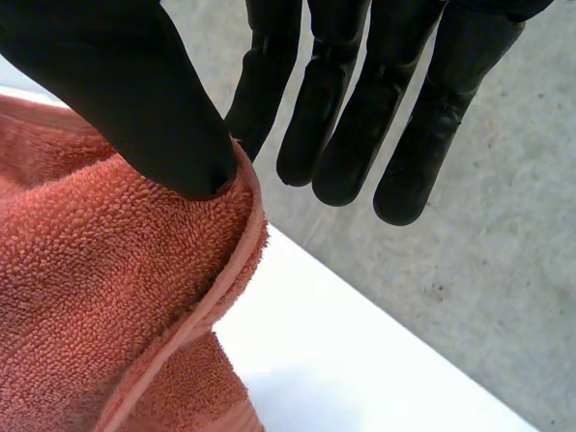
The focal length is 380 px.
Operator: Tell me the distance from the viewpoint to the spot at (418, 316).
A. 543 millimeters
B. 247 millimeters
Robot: A
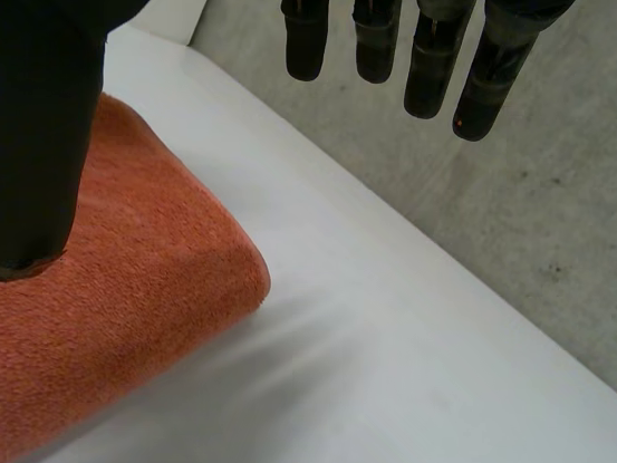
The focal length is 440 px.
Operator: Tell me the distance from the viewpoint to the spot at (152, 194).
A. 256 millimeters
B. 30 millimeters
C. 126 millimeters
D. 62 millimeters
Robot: A
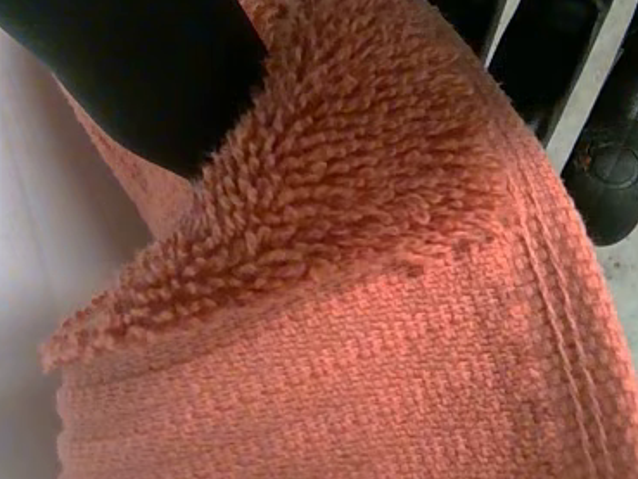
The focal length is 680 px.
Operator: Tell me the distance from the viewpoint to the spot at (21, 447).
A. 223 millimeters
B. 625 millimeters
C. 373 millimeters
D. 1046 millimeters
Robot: A
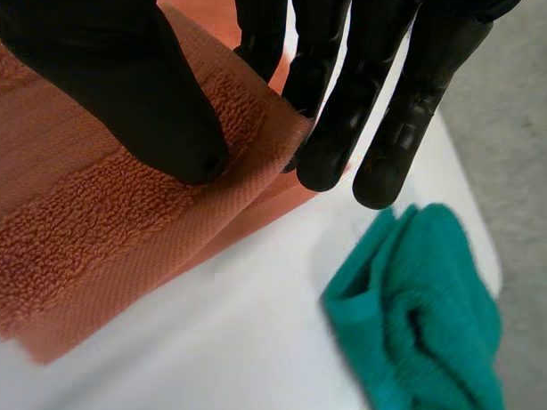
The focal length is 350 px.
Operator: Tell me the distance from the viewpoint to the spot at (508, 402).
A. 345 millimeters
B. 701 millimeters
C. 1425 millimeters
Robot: B
